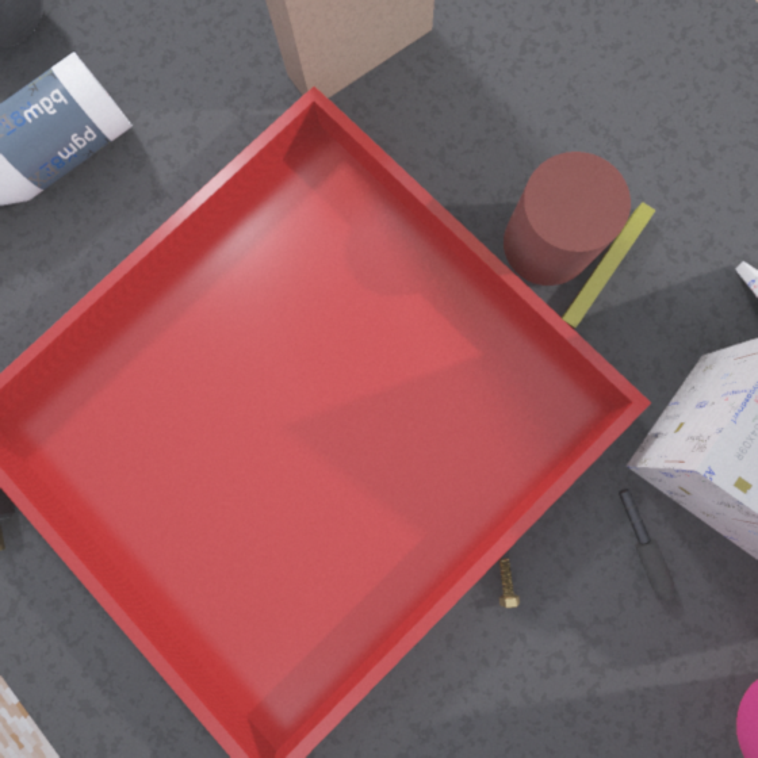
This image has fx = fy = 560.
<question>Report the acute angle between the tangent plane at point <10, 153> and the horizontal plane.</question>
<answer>38°</answer>
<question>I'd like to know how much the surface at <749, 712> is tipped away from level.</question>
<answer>82°</answer>
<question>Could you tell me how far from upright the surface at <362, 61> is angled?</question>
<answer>0°</answer>
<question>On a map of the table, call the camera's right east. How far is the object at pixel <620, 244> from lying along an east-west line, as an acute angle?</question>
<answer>55°</answer>
